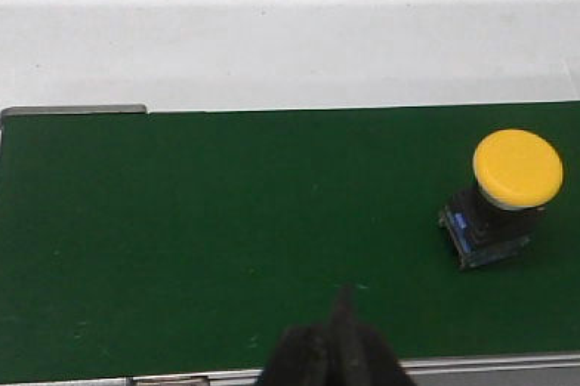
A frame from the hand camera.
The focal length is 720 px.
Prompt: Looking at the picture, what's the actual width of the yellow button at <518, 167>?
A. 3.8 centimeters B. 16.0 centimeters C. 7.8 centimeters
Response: A

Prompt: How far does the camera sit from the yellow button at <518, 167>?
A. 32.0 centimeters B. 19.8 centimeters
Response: A

